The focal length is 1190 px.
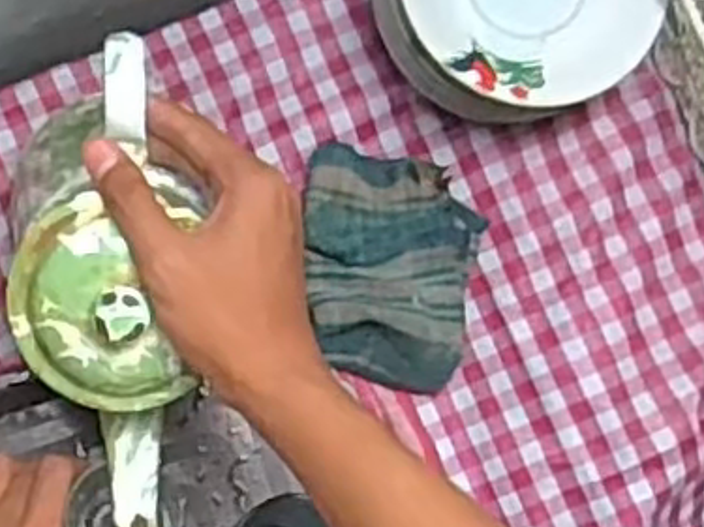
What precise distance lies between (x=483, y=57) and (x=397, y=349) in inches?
6.59

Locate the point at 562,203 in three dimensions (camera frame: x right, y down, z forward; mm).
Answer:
(122, -34, 729)

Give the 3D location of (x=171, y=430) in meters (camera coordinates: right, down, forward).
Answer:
(-0.107, 0.098, 0.685)

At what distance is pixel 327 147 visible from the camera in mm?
729

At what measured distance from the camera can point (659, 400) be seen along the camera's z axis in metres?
0.714

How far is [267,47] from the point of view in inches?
29.02

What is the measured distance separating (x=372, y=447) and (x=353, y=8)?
376mm

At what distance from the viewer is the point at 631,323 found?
723mm

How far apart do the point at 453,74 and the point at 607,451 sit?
23.7 centimetres

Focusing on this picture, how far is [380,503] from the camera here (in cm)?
42.3

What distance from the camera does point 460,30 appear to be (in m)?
0.669

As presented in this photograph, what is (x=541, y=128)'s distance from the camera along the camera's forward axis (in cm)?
73.1

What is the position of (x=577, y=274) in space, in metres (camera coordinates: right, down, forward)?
(0.130, 0.008, 0.722)

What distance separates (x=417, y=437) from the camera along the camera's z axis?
0.710 meters

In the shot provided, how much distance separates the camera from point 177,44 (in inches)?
28.80
